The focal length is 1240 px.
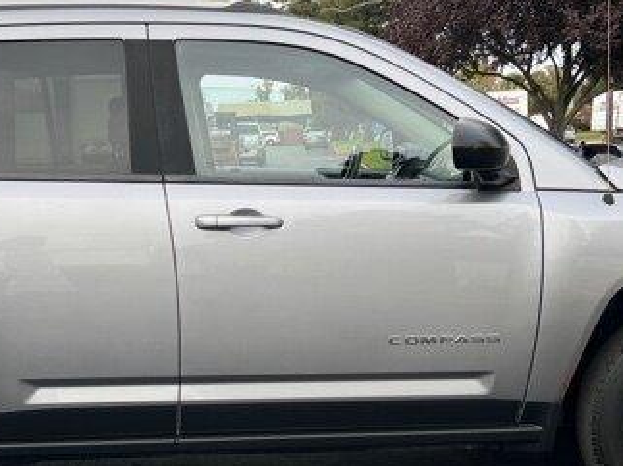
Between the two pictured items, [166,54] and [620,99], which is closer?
[166,54]

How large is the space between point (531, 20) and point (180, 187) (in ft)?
88.4

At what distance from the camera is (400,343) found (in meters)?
4.34

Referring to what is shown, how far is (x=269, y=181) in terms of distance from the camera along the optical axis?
435 centimetres

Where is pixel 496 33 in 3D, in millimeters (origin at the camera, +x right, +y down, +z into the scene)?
(4550, -4889, 31464)

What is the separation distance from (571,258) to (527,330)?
29 cm

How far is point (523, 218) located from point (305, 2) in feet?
133

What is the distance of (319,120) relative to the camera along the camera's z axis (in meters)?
4.50

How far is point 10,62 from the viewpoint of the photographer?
444 cm

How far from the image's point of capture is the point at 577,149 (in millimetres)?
4866

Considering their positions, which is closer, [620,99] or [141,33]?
[141,33]

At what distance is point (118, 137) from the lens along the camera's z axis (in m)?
4.36

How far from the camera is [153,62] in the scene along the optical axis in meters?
4.45

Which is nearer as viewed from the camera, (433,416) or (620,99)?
(433,416)

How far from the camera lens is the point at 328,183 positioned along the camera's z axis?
14.3 ft

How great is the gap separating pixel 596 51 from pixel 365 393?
2307 centimetres

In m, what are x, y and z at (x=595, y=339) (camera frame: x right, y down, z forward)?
(1.04, 0.40, 4.58)

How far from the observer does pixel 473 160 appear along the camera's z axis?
423cm

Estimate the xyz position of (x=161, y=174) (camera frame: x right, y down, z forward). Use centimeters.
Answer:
(-52, -20, 432)

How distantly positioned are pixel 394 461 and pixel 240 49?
208cm

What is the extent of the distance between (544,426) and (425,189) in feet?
3.17
